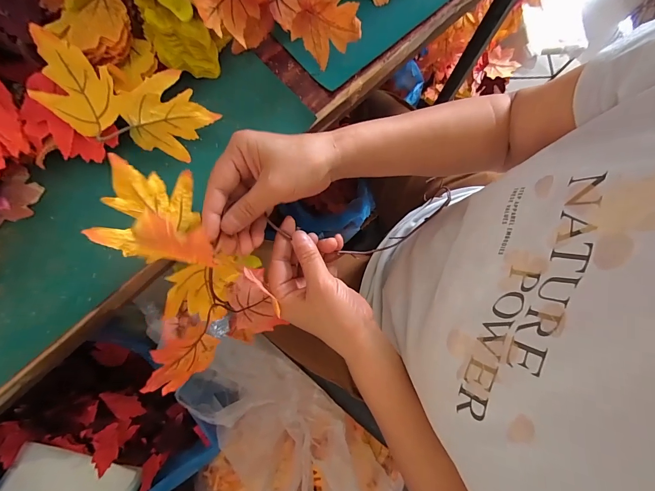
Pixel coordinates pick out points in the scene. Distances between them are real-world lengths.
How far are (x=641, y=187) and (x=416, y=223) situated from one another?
0.282m

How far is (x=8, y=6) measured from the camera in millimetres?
320

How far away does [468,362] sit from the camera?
229mm

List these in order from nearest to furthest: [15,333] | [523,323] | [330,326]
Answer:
[523,323]
[330,326]
[15,333]

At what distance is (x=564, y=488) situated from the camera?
0.158 metres

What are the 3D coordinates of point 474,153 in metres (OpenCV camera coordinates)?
(0.155, -0.097, 0.342)

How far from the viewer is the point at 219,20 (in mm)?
319

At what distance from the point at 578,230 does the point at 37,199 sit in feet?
1.569

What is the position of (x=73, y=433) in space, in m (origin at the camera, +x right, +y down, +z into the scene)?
(-0.549, 0.407, 0.704)

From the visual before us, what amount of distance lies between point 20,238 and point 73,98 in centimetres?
15.2

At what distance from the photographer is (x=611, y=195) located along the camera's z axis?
0.619 feet

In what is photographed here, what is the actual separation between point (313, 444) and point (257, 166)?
19.92 inches

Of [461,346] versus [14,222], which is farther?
[14,222]

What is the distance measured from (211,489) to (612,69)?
938 millimetres

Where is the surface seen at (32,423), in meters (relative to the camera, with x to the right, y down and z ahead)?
(-0.571, 0.346, 0.630)

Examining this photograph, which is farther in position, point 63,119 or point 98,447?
point 98,447

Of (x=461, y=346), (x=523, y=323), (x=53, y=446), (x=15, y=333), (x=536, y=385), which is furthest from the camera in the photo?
(x=53, y=446)

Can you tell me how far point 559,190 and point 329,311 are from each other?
18.8 cm

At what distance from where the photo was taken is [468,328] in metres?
0.239

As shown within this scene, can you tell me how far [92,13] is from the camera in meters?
0.318

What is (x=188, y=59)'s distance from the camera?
347 millimetres

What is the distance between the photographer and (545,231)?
221mm

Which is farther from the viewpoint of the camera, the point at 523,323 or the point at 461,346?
the point at 461,346
